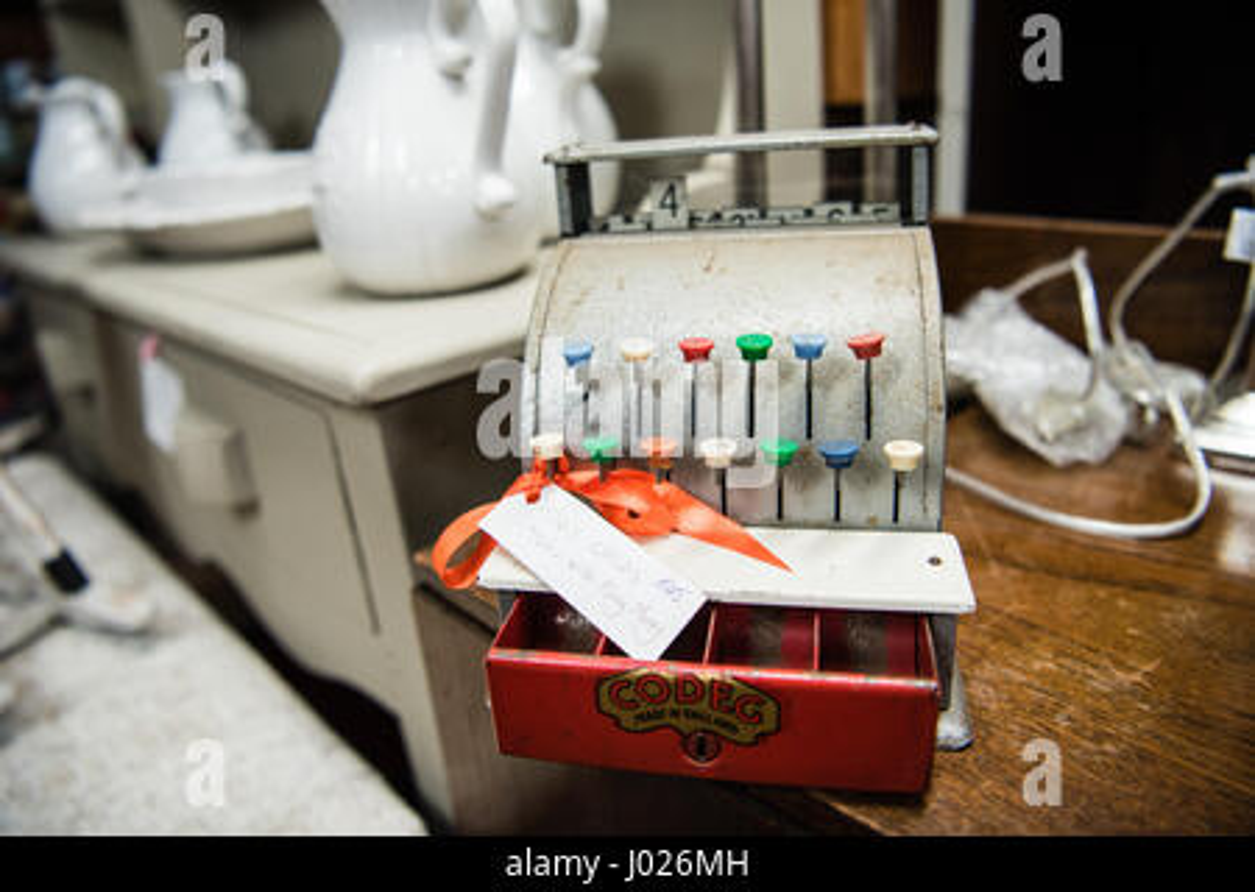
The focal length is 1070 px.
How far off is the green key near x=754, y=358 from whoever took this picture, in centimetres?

The green key near x=754, y=358 lies at roughly 35.8 centimetres from the camera.

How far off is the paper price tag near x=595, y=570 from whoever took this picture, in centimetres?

The paper price tag near x=595, y=570 lies at roughly 35.2 centimetres from the camera.

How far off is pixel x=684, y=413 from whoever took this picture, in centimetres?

Pixel x=684, y=413 lies at roughly 37.5 centimetres from the camera.

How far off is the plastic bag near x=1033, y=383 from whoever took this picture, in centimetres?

The plastic bag near x=1033, y=383 lies at roughly 53.8 centimetres from the camera.

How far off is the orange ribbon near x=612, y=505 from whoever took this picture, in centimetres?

The orange ribbon near x=612, y=505 lies at roughly 37.3 centimetres from the camera.

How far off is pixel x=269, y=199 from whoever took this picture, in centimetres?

Pixel x=269, y=199 lies at roughly 68.8 centimetres from the camera.

